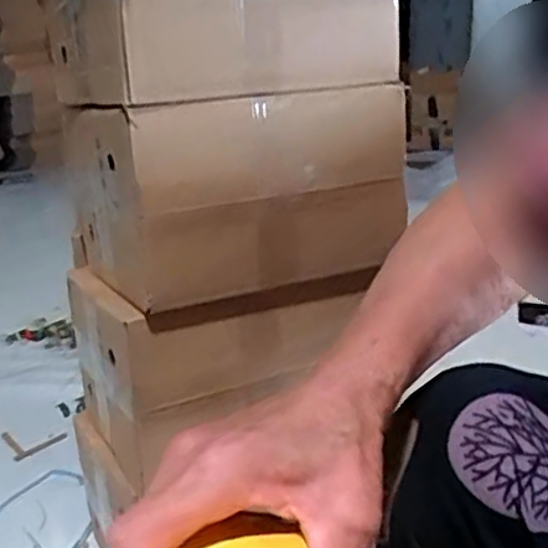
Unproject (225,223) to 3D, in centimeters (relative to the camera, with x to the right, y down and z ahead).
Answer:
(-4.6, -4.7, 71.0)

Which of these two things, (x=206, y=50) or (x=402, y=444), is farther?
(x=206, y=50)

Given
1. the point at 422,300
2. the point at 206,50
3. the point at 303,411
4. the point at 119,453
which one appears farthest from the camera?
the point at 119,453

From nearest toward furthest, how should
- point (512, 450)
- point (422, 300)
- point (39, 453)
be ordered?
point (512, 450), point (422, 300), point (39, 453)

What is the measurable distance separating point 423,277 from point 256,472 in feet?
0.53

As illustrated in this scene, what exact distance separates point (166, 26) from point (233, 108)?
0.10 meters

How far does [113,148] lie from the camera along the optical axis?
70.8 centimetres

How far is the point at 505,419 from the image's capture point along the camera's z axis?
0.35m

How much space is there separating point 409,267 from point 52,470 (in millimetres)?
943

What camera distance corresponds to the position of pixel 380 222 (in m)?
0.82

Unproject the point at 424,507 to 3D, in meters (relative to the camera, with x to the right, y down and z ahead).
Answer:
(0.071, 0.111, 0.362)

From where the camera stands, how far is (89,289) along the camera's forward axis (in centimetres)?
84.3

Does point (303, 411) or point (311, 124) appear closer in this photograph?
point (303, 411)

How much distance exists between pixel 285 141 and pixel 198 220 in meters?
0.12

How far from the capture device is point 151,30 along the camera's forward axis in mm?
672

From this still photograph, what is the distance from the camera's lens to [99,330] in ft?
2.58

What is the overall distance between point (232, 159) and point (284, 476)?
1.538 ft

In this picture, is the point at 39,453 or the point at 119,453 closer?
the point at 119,453

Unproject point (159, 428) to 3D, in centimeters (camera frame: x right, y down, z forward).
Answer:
(-11.2, 15.1, 73.6)

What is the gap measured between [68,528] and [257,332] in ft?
1.55

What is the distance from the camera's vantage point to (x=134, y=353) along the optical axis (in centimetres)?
71.6

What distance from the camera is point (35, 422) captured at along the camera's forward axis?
4.555ft

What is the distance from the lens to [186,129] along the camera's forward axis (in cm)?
69.5
